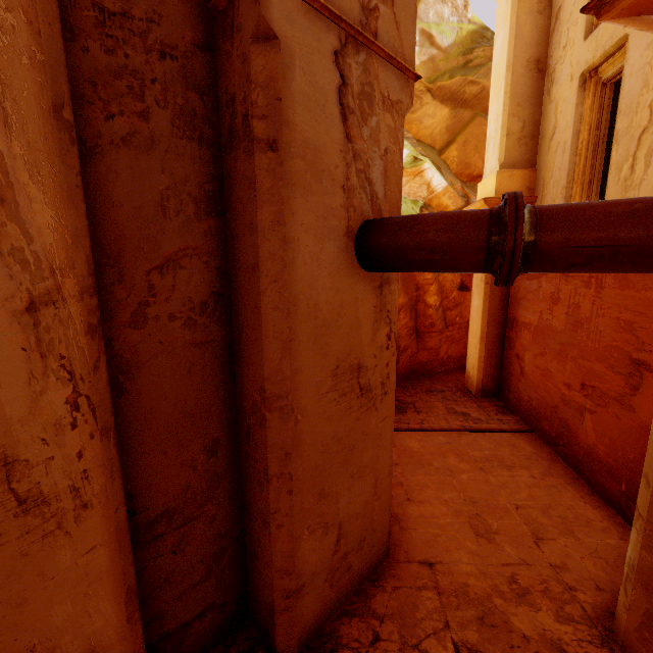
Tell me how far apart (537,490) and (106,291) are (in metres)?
6.90

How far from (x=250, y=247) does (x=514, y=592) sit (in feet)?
16.1

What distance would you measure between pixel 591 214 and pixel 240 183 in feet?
8.37

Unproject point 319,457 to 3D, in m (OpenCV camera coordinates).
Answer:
(-0.06, 1.26, 3.15)

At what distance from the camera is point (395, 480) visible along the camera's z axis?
5.93 metres

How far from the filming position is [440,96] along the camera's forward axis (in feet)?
50.9

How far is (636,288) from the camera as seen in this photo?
4.80 metres

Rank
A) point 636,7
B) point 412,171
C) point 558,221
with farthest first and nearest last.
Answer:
point 412,171 > point 636,7 > point 558,221

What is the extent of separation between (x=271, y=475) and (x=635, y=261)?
3173 millimetres

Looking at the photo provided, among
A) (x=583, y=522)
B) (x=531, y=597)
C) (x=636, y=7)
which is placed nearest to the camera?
(x=636, y=7)

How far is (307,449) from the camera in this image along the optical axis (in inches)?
119

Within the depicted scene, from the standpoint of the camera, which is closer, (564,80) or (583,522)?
(583,522)

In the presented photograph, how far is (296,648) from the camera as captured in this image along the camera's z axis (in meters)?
3.28

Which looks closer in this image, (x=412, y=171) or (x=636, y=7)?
(x=636, y=7)

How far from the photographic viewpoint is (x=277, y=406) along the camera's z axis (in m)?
2.79

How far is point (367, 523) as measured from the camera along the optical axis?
3904 mm

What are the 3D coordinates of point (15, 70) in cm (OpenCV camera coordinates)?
(-153, -126, 161)

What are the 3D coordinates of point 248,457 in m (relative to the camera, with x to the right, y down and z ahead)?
(-0.75, 1.26, 3.13)

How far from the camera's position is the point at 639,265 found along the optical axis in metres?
2.17

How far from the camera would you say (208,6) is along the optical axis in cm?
247

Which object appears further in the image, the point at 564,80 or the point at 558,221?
the point at 564,80

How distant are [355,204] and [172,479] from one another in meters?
2.93

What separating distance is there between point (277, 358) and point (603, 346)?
571 centimetres
